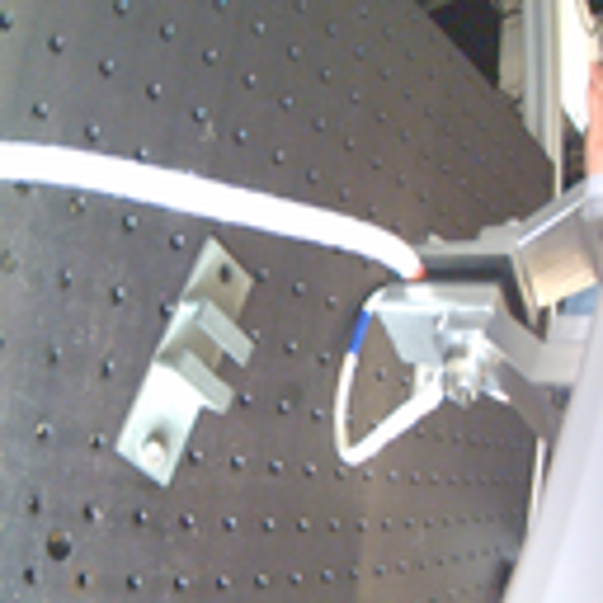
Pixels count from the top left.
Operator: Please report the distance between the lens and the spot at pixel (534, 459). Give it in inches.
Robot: Roughly 19.2 inches from the viewpoint.
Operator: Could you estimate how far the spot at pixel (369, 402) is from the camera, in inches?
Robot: Approximately 12.7 inches.
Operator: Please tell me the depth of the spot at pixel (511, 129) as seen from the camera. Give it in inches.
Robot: Somewhere near 17.8 inches.
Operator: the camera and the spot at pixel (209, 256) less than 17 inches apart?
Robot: Yes.
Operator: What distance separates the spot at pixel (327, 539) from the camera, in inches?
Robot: I'd estimate 11.8 inches.
